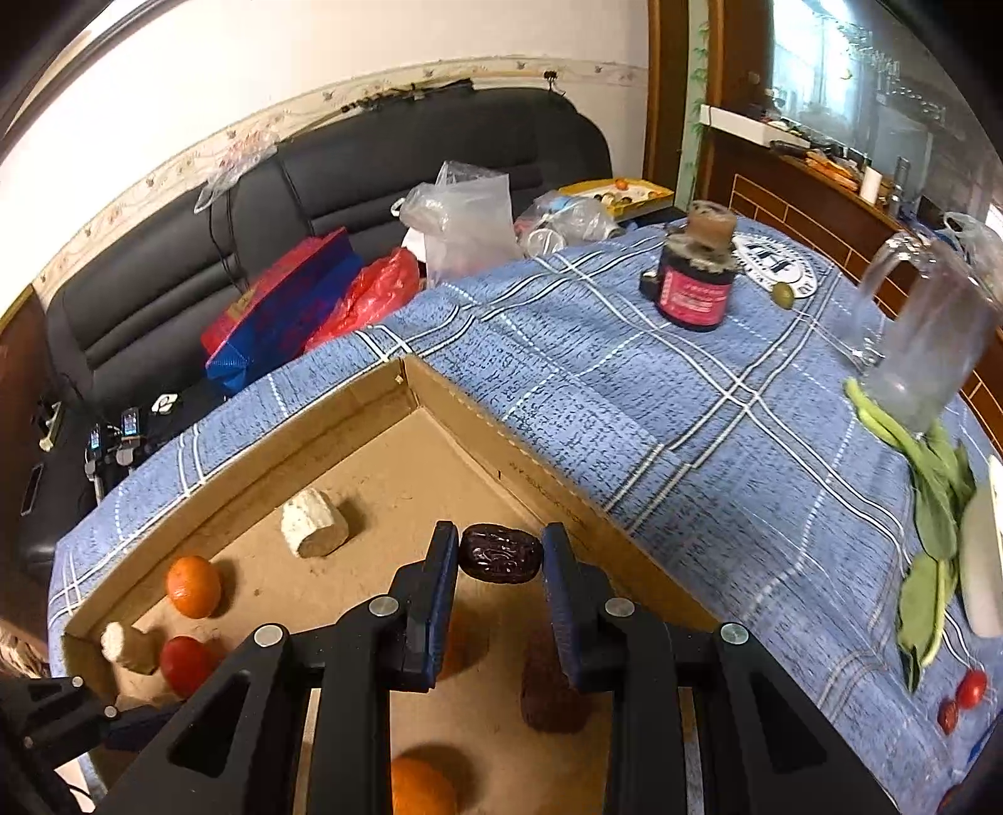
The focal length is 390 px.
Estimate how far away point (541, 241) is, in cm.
73.9
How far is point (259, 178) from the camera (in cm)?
63.9
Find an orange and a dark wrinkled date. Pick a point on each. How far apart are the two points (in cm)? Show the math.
Orange: at (193, 578), depth ≈ 13.1 cm
Dark wrinkled date: at (496, 553), depth ≈ 11.2 cm
Difference across the image ≈ 14.7 cm
Depth difference = 13.1 - 11.2 = 1.9 cm
Straight-line distance = √(difference across the image² + depth difference²) = √(14.7² + 1.9²) = 14.8 cm
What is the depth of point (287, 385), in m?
0.226
